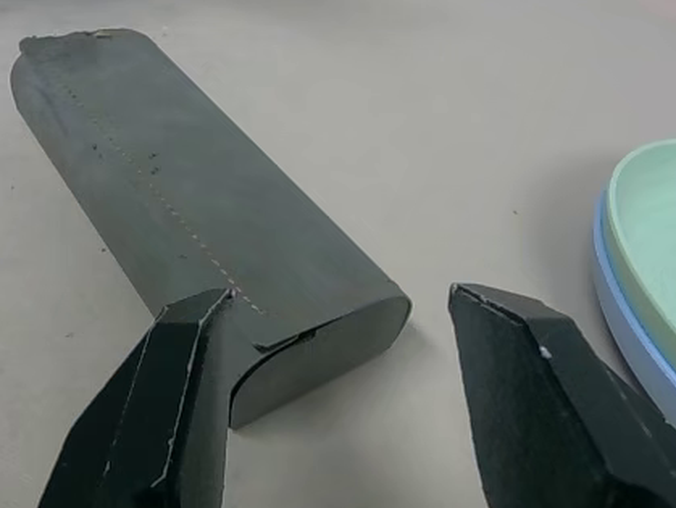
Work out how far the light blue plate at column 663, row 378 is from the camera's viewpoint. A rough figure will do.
It's 7 in away.
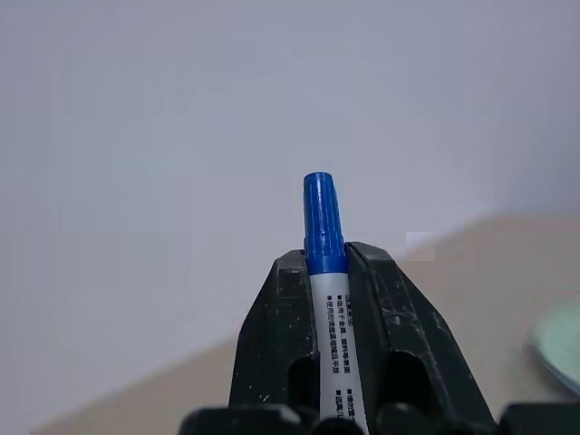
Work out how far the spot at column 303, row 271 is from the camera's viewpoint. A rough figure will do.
It's 3 in away.
